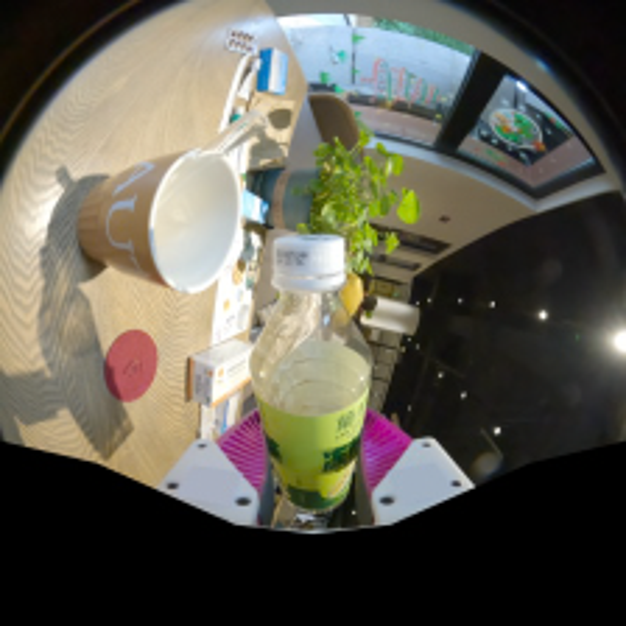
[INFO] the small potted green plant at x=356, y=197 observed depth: 0.4 m
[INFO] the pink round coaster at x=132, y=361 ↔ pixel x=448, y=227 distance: 3.2 m
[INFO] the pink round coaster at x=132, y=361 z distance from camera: 0.2 m
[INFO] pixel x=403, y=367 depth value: 5.7 m
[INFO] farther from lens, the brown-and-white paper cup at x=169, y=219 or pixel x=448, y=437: pixel x=448, y=437
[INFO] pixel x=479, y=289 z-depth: 3.0 m
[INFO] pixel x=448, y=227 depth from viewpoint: 2.6 m
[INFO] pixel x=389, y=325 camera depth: 5.2 m
